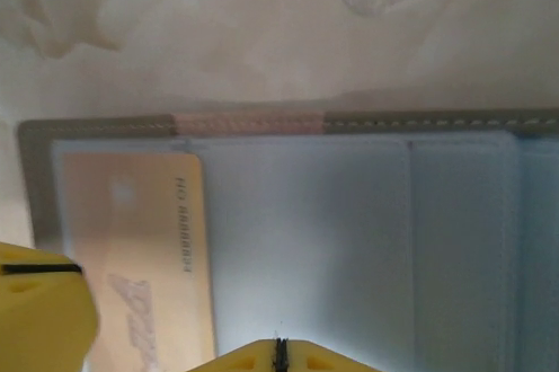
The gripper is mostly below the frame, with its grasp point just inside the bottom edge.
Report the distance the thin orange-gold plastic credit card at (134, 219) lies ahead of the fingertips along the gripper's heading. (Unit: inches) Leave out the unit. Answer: 1.9
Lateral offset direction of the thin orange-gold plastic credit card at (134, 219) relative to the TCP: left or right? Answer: left
